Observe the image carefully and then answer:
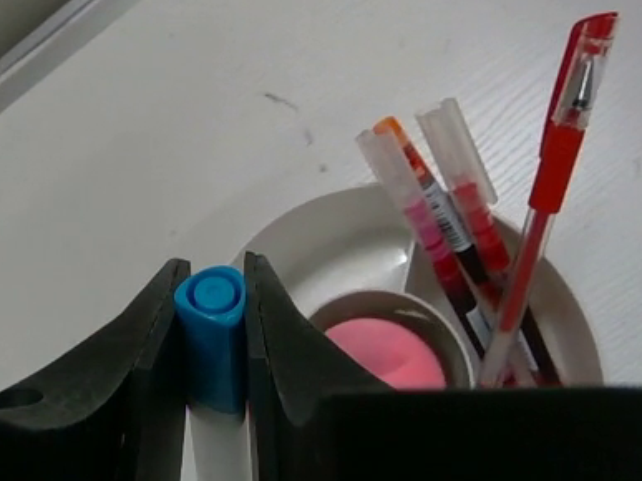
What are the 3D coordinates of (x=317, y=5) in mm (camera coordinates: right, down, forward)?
(-2, -139, 383)

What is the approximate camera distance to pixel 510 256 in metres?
0.249

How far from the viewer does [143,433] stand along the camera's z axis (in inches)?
2.92

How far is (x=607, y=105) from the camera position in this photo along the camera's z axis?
0.342 metres

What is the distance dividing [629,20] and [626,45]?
0.047 ft

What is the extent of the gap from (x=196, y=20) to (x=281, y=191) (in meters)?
0.128

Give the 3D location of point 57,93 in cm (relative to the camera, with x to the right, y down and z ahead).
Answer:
(-17.2, -9.5, 40.6)

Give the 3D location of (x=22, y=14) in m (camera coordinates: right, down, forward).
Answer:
(-0.207, -0.157, 0.424)

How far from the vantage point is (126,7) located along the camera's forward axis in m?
0.410

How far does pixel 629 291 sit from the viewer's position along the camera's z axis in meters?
0.324

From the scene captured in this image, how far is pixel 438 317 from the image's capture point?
0.217 metres

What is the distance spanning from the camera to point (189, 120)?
1.257ft

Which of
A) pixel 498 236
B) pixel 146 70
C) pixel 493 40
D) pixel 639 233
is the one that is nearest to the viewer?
pixel 498 236

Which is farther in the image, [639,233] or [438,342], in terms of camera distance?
[639,233]

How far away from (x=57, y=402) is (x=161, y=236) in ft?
1.013

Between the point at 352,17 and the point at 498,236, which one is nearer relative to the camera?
the point at 498,236

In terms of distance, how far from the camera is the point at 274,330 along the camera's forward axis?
100 mm

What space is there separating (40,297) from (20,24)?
19.9 centimetres

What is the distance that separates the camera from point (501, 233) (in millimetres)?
246

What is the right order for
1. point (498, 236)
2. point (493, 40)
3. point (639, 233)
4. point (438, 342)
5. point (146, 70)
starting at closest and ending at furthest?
point (438, 342) < point (498, 236) < point (639, 233) < point (493, 40) < point (146, 70)

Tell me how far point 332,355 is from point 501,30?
12.29 inches

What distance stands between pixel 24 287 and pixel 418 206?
261 millimetres

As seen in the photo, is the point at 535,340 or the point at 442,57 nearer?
the point at 535,340
